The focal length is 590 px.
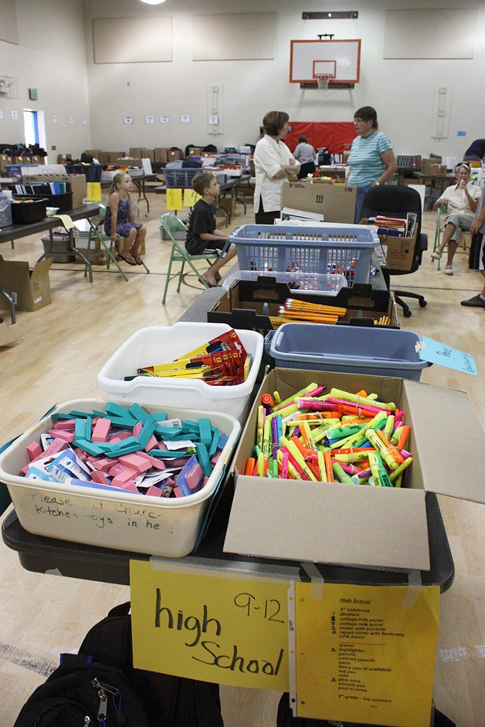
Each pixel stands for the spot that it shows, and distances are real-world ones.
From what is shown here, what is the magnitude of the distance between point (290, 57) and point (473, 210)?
968 centimetres

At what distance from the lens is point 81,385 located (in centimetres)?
348

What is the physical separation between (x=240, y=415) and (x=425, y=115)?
14.6 meters

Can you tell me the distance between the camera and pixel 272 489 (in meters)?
0.95

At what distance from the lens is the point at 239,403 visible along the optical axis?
1.28m

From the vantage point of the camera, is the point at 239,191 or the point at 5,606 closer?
the point at 5,606

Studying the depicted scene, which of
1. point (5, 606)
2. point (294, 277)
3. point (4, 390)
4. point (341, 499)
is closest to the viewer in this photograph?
point (341, 499)

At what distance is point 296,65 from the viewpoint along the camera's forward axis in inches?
555

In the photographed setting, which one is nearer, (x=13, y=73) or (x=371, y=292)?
(x=371, y=292)

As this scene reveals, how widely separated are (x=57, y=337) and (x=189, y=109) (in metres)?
12.5

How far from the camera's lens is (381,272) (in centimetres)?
300

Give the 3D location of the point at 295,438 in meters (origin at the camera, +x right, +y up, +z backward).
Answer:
(0.11, -0.16, -1.26)

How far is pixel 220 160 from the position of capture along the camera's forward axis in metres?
11.8

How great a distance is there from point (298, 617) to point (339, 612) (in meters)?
0.07

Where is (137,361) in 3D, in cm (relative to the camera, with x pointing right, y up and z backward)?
(-29, 1, -160)

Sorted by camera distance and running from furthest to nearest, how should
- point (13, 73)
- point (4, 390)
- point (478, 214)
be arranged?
1. point (13, 73)
2. point (478, 214)
3. point (4, 390)

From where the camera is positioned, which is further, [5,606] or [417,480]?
[5,606]

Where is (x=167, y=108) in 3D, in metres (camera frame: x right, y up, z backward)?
(-1.97, 6.67, -15.30)

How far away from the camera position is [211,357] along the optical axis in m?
1.45

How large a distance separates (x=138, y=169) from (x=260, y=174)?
6.88 m

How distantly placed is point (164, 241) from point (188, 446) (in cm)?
762

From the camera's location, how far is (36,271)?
16.4 ft

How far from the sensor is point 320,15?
13734 mm
